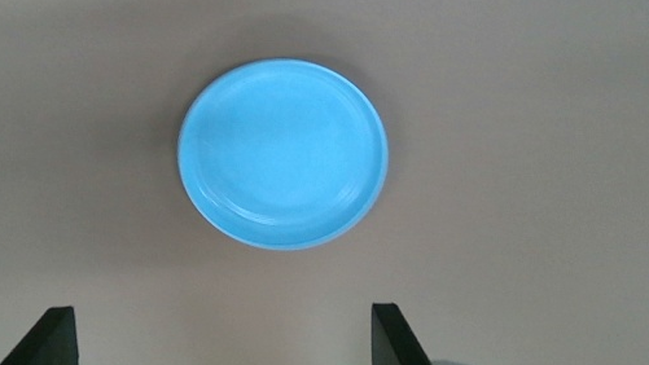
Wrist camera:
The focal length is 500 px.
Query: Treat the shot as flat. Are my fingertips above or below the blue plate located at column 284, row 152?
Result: In the shot, the fingertips are below the blue plate located at column 284, row 152.
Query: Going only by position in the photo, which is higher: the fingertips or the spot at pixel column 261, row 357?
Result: In the photo, the fingertips appear higher than the spot at pixel column 261, row 357.
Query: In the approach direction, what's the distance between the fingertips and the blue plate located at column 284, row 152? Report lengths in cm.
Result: Around 33.5 centimeters forward.
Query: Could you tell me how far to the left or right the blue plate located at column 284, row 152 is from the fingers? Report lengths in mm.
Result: I'd say 41 millimeters to the right.
